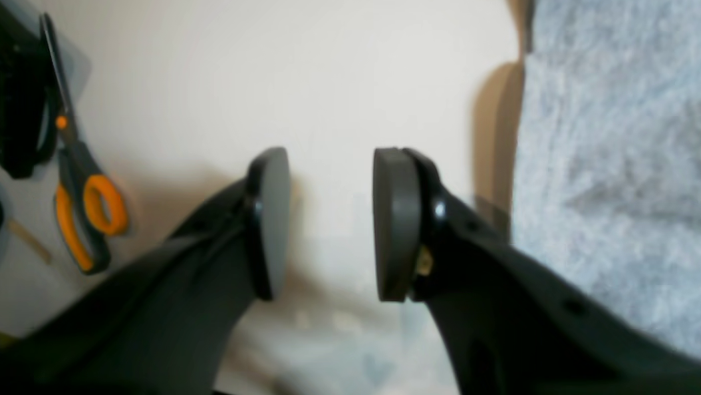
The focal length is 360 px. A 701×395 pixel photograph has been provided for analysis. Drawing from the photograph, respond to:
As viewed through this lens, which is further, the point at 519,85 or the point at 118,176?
the point at 118,176

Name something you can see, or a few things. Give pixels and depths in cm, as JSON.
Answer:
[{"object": "T-shirt", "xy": [638, 146], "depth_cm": 14.2}]

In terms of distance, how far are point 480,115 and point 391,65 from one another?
0.168ft

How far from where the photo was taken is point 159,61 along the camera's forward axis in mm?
250

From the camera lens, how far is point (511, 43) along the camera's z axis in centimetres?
15.8

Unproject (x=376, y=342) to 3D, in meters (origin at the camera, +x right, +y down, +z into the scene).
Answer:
(0.014, 0.082, 0.207)

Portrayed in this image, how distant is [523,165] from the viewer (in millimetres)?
152

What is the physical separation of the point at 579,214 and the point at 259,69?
0.185m

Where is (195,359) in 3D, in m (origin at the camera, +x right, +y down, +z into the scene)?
(-0.032, 0.033, 0.074)

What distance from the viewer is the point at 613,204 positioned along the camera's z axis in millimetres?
148

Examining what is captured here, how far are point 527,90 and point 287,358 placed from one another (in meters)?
0.207

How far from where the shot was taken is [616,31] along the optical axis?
0.140 meters

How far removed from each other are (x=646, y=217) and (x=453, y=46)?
0.106 meters

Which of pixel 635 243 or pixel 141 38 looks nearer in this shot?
pixel 635 243

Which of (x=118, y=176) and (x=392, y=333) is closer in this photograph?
(x=392, y=333)

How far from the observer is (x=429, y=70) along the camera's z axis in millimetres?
174

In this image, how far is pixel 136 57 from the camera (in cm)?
25.8

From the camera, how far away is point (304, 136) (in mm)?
210
